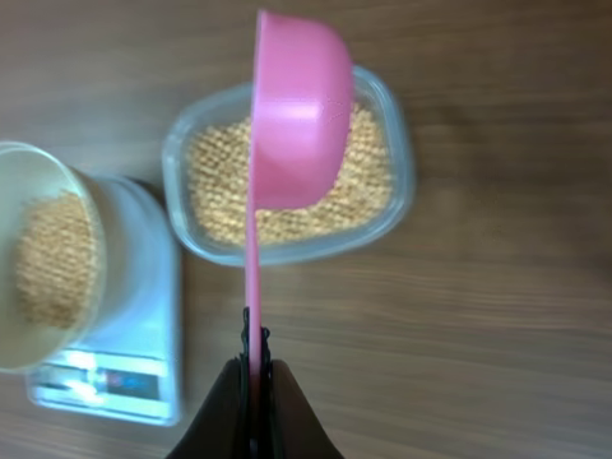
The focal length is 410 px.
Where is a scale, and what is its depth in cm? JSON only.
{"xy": [112, 378], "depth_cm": 36.3}
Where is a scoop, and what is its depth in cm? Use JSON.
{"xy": [302, 78], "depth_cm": 12.8}
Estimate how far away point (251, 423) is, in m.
0.077
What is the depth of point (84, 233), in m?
0.343
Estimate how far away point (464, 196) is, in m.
0.300
